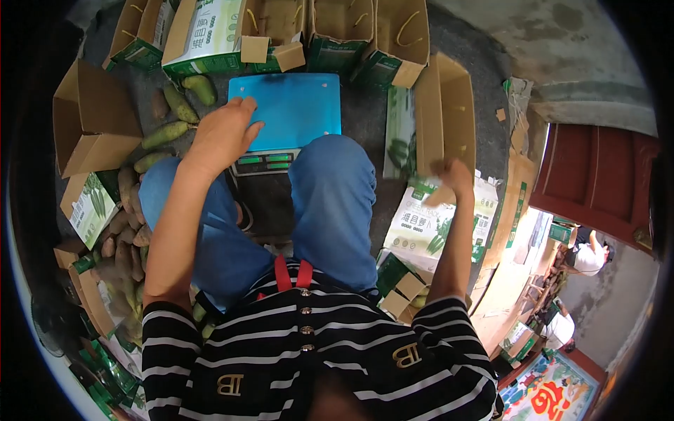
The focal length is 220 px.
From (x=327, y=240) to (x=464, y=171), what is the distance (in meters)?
0.317

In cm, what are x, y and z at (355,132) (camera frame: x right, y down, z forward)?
(6.8, -24.9, 70.2)

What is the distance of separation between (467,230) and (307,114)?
50.5cm

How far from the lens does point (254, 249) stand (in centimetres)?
41.0

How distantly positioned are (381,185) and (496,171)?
70.1 cm

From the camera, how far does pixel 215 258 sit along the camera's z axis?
0.312 meters

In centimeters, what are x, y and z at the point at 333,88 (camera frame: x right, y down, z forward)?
(-0.6, -34.2, 56.2)

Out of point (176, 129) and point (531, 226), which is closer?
point (176, 129)

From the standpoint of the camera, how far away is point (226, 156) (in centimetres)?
22.6

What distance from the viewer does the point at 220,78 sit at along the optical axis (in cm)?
55.4

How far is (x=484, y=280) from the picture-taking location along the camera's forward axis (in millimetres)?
1076

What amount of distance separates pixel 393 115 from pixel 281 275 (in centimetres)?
58.0

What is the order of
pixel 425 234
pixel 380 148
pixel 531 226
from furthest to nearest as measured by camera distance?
pixel 531 226
pixel 425 234
pixel 380 148

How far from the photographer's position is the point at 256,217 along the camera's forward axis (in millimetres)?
711

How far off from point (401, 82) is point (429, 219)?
1.869 ft

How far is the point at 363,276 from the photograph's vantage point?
1.381ft

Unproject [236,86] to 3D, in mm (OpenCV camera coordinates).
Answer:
(-283, -340, 500)

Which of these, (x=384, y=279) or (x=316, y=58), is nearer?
(x=316, y=58)

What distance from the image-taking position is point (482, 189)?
887mm

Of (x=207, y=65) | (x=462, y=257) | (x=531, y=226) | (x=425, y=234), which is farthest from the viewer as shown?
(x=531, y=226)

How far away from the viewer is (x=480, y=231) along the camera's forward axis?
950 millimetres

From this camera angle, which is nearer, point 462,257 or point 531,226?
point 462,257

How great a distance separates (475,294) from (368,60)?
139.9cm
